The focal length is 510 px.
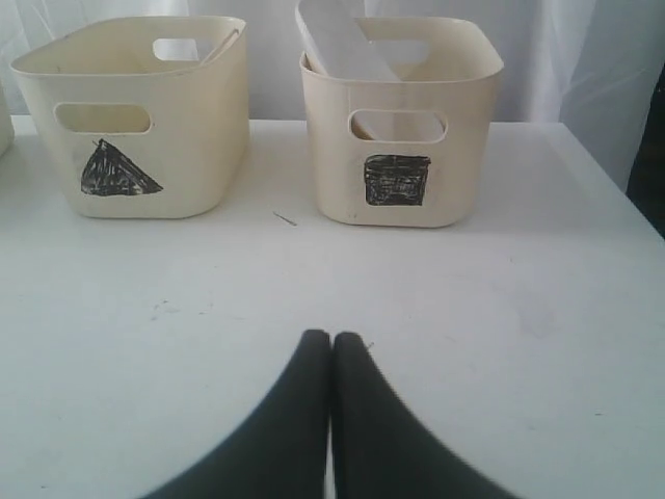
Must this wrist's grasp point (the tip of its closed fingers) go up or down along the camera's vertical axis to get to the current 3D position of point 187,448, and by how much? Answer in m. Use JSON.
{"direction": "down", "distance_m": 0.090}

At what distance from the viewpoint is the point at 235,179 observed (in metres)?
0.548

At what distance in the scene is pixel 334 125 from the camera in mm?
409

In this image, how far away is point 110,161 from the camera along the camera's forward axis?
0.440 meters

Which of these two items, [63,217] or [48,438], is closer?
[48,438]

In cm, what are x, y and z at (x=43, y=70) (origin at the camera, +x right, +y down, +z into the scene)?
(-26.5, -14.6, 47.6)

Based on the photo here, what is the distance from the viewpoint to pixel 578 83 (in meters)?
0.665

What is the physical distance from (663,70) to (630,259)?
1.248 ft

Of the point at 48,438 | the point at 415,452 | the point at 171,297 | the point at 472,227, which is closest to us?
the point at 415,452

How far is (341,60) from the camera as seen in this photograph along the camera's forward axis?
0.547m

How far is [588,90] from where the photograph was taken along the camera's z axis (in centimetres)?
66.9

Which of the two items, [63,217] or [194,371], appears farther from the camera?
[63,217]

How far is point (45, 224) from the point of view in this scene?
48.2 centimetres

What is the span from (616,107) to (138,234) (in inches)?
24.04

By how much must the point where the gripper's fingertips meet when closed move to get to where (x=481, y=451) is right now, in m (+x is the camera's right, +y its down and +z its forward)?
(0.082, 0.088, 0.159)

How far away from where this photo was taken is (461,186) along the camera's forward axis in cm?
42.8

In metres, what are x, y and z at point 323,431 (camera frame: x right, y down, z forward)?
(-0.001, 0.032, 0.081)

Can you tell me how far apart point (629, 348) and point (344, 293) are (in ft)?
0.635

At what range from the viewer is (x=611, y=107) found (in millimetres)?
679

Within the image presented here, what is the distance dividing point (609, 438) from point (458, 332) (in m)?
0.104

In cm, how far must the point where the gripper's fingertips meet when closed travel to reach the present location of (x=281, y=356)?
22.8

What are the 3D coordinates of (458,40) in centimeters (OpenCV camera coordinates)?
(13.8, -20.5, 56.0)

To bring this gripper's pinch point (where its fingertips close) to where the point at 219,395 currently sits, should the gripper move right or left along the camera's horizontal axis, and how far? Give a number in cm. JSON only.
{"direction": "left", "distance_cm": 6.8}

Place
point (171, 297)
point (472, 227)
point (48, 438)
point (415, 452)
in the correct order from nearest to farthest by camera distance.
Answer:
point (415, 452), point (48, 438), point (171, 297), point (472, 227)

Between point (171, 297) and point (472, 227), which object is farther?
point (472, 227)

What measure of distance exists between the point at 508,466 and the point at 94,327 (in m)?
0.284

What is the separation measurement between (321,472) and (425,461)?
1.4 centimetres
